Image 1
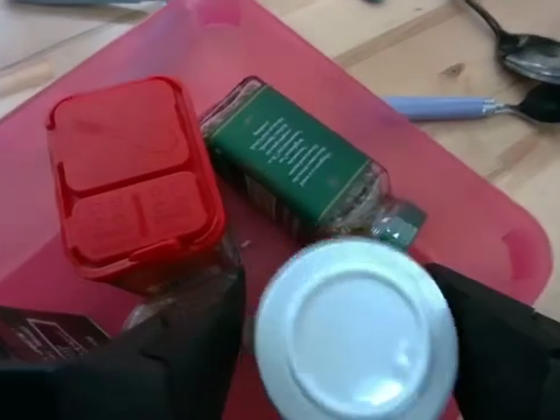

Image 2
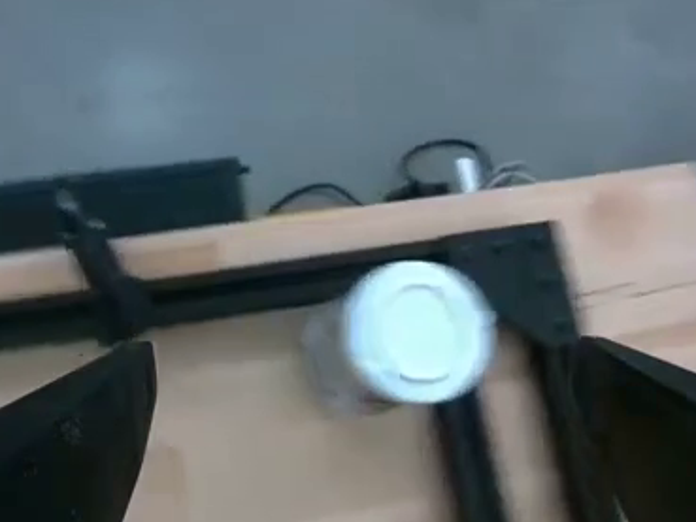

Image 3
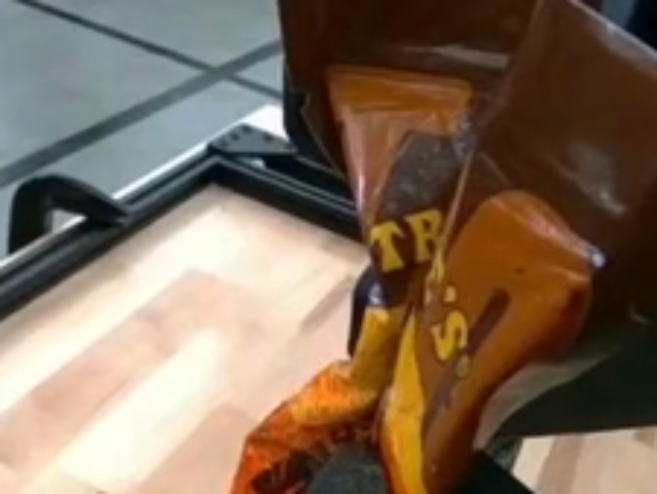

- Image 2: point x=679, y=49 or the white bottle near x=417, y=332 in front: white bottle near x=417, y=332
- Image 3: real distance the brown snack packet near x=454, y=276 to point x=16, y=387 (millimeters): 455
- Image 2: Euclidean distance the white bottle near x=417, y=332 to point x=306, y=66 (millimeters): 1190
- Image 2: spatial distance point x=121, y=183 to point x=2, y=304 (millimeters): 498
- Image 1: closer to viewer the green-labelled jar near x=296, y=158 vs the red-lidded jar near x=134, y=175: red-lidded jar
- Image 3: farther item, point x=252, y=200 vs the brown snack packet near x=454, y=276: point x=252, y=200
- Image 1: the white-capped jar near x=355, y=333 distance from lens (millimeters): 79
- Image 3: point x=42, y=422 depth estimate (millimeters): 485
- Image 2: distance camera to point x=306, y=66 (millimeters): 1297
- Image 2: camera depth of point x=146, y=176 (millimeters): 734
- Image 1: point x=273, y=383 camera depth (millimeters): 77
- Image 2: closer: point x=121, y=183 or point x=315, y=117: point x=121, y=183
